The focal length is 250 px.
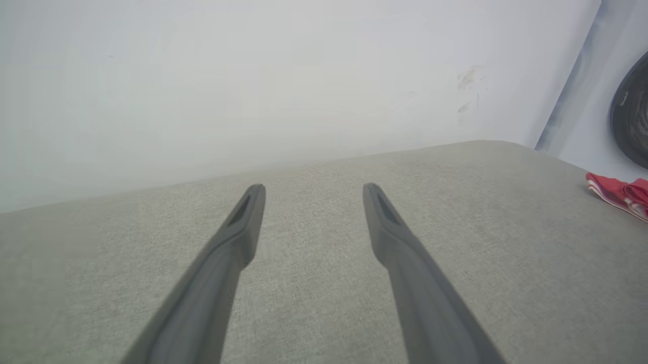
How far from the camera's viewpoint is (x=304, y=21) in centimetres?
49.2

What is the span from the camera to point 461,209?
1.024 feet

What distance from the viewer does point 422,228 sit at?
27.8cm

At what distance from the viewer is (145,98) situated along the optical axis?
1.499ft

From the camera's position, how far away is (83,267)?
0.22 m

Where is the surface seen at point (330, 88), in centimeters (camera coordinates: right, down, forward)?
(1.6, -20.0, 57.6)

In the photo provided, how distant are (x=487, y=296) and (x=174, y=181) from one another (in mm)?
589

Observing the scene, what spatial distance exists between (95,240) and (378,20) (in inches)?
24.44

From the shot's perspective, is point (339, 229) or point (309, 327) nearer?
point (309, 327)

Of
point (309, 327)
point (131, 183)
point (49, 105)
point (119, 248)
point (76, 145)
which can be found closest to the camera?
point (309, 327)

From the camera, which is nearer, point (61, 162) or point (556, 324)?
point (556, 324)

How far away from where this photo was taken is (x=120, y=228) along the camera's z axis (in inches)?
10.60

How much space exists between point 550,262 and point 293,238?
261 millimetres

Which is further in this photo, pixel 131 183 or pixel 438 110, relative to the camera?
pixel 438 110

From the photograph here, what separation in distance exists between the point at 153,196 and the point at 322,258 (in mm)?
258

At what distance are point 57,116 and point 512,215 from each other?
74.0 cm

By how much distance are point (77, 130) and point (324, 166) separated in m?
0.47

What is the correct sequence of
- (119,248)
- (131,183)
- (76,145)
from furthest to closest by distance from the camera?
(131,183), (76,145), (119,248)

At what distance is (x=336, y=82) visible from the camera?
57.6 centimetres

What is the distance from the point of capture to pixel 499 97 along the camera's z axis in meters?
0.79

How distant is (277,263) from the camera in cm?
23.0

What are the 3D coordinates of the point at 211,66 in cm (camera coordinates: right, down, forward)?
(-21.6, -20.6, 47.2)

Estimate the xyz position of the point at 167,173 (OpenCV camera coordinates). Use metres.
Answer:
(-0.341, -0.001, 0.536)
